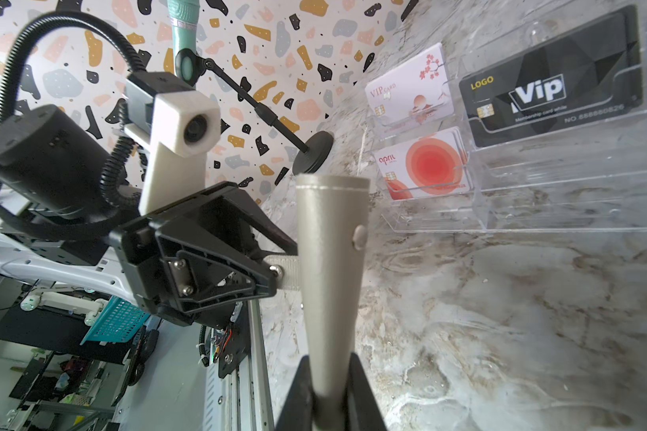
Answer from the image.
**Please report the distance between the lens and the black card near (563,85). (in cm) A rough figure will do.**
17 centimetres

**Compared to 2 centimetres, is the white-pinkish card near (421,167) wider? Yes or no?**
Yes

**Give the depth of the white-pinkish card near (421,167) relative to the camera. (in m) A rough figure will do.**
0.26 metres

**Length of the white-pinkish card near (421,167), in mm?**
84 millimetres

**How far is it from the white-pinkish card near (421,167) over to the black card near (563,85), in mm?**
112 millimetres

